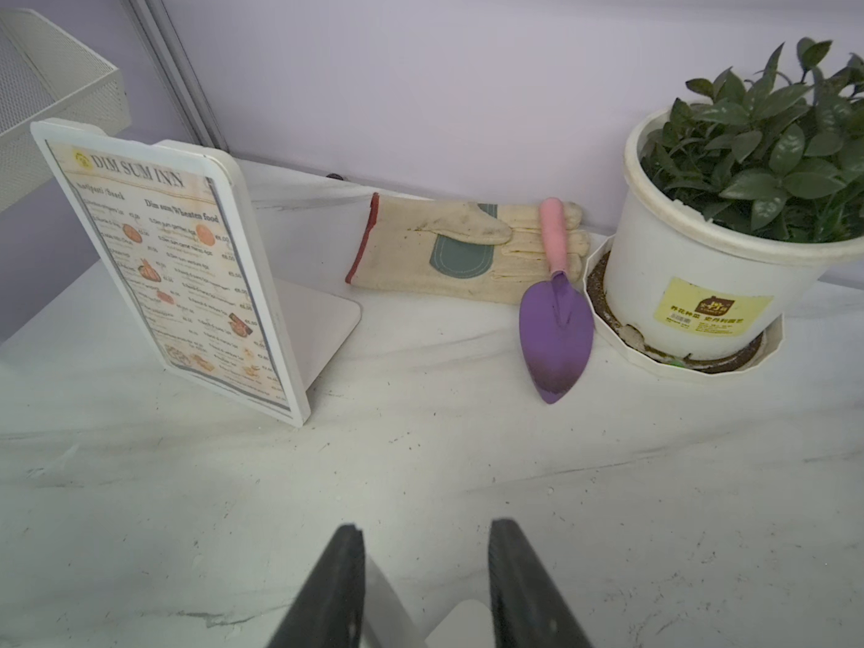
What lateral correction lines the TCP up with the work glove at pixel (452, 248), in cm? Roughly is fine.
Right: 3cm.
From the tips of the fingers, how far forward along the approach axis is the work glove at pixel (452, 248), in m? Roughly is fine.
0.38m.
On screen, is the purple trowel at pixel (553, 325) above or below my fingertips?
Above.
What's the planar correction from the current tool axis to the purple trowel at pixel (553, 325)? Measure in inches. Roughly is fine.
Right: 4in, then down: 3in.
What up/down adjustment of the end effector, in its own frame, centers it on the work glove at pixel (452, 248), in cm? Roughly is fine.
Down: 6cm.
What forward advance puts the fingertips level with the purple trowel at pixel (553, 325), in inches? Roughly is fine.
10in.
